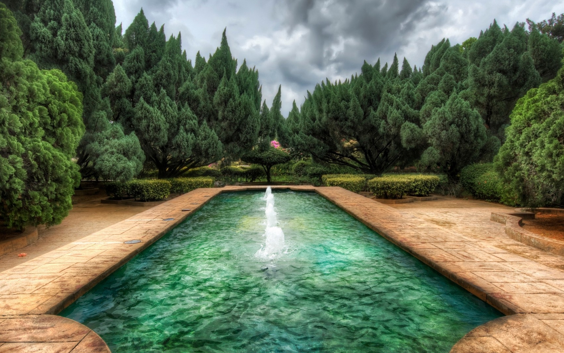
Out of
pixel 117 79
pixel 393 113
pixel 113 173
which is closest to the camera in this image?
pixel 113 173

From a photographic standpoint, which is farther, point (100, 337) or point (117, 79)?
point (117, 79)

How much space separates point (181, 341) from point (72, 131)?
5637 millimetres

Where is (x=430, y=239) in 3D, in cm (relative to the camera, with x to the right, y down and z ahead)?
(264, 112, 557)

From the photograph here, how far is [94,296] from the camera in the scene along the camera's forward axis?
11.9 feet

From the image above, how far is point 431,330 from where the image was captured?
10.3 feet

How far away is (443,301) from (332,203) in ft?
21.9

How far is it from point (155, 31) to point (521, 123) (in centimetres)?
1332

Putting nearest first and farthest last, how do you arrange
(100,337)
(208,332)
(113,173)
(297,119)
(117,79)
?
(100,337), (208,332), (113,173), (117,79), (297,119)

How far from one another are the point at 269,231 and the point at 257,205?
3959 mm

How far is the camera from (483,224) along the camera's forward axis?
7.51 m

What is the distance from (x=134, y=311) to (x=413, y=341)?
293cm

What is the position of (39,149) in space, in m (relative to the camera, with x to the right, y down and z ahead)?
(-4.47, -0.51, 5.45)

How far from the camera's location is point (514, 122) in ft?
22.7

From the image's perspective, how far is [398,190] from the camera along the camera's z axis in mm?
11233

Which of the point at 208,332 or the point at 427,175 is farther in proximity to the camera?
the point at 427,175

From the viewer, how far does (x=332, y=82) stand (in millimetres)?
19945

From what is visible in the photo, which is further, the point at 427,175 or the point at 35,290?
the point at 427,175

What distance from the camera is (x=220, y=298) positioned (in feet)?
12.3

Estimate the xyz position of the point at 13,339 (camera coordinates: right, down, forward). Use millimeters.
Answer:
(-2157, 1312, 2410)

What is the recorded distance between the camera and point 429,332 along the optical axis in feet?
10.2

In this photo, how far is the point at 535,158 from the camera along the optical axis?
6.00 metres

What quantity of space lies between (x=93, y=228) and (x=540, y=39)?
18698 millimetres
